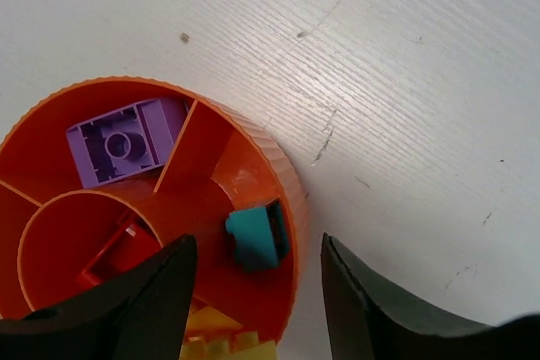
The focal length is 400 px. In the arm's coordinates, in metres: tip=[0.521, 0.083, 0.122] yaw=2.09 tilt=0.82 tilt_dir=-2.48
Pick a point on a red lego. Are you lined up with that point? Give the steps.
Red lego: at (119, 254)
Going straight down, the gripper lands at: (270, 231)
Gap right in the picture ≈ -0.063 m
Gap up in the picture ≈ -0.010 m
Picture right, in the arm's axes = (cos(yaw), sin(yaw)) = (cos(2.09), sin(2.09)) = (-0.496, 0.868)
Picture up, in the arm's axes = (-sin(yaw), cos(yaw)) = (-0.868, -0.496)
Move = gap right × picture right + gap up × picture up = -0.063 × (-0.496, 0.868) + (-0.010) × (-0.868, -0.496) = (0.040, -0.050) m
Target = tip + move = (0.521, 0.083) + (0.040, -0.050) = (0.561, 0.033) m
Distance to move = √(0.040² + (-0.050)²) = 0.064 m
Lined up (within 0.02 m)? 0.064 ≥ 0.02, so no
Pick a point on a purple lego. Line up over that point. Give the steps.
Purple lego: at (121, 141)
Going straight down, the gripper lands at: (270, 231)
Gap right in the picture ≈ -0.073 m
Gap up in the picture ≈ 0.041 m
Picture right, in the arm's axes = (cos(yaw), sin(yaw)) = (cos(2.09), sin(2.09)) = (-0.496, 0.868)
Picture up, in the arm's axes = (-sin(yaw), cos(yaw)) = (-0.868, -0.496)
Move = gap right × picture right + gap up × picture up = -0.073 × (-0.496, 0.868) + 0.041 × (-0.868, -0.496) = (0.001, -0.084) m
Target = tip + move = (0.521, 0.083) + (0.001, -0.084) = (0.522, -0.001) m
Distance to move = √(0.001² + (-0.084)²) = 0.084 m
Lined up to begin with (within 0.02 m)? 0.084 ≥ 0.02, so no
